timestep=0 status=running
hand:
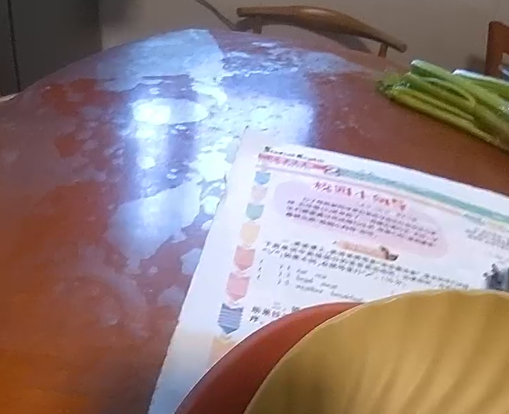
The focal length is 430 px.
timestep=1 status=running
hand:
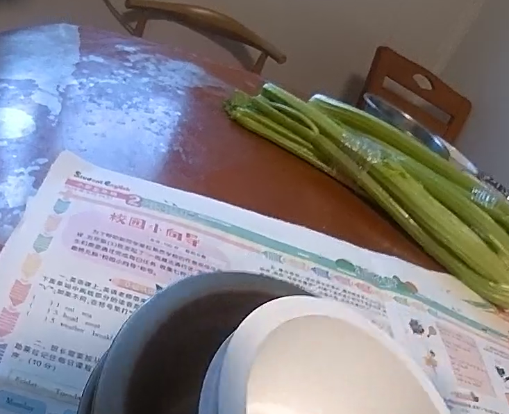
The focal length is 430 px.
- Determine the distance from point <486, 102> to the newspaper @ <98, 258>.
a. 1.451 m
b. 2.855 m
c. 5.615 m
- a. 1.451 m
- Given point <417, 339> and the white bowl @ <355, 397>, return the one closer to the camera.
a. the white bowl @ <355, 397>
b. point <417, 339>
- a. the white bowl @ <355, 397>
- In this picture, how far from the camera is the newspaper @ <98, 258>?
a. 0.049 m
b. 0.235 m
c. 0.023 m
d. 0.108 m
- b. 0.235 m
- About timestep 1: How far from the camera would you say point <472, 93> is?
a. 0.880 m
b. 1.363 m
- b. 1.363 m
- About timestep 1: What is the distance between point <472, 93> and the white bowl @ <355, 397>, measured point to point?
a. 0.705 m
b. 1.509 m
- b. 1.509 m
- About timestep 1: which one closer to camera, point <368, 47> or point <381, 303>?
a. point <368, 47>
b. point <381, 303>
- b. point <381, 303>
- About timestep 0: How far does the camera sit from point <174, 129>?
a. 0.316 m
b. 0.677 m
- a. 0.316 m
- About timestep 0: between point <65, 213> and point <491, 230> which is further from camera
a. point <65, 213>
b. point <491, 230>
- b. point <491, 230>
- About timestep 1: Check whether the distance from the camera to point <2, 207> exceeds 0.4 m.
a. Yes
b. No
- b. No
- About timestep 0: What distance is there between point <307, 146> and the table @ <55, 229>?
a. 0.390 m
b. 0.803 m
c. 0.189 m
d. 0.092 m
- c. 0.189 m
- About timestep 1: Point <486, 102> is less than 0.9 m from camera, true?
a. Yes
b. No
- b. No
